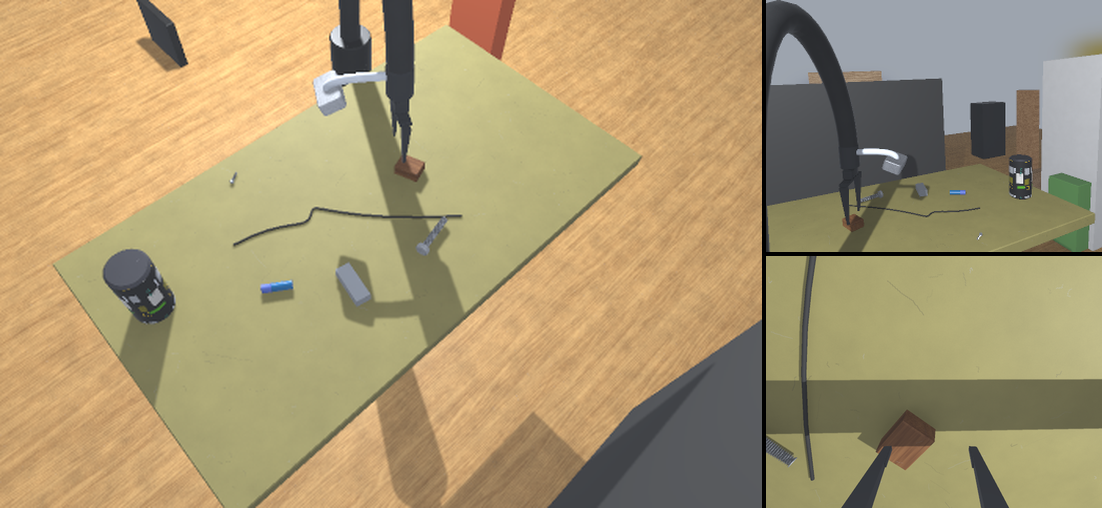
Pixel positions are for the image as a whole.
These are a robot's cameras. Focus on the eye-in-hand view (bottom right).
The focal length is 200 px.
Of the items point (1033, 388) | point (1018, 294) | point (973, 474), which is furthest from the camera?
point (973, 474)

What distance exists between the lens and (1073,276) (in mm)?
143

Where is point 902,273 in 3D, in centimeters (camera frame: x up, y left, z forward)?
(8.1, 2.3, 14.8)

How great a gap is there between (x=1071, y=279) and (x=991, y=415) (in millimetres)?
125

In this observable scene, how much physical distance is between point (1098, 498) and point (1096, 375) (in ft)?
0.508

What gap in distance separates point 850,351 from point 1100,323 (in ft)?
0.670

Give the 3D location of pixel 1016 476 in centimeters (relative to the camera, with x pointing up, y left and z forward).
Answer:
(-10.3, -9.0, 21.8)

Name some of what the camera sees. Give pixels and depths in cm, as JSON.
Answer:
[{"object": "block", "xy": [907, 439], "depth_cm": 17.9}]

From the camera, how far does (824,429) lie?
20.7cm

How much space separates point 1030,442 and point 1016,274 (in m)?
0.155

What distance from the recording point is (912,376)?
7.04 inches

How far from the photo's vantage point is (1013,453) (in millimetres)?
206

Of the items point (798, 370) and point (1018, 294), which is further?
point (798, 370)

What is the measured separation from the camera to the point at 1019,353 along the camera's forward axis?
0.166m

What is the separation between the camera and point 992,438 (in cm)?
20.1

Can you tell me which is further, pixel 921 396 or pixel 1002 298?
pixel 921 396

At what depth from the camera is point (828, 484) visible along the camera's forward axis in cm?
23.8

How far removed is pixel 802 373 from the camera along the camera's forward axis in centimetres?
17.9
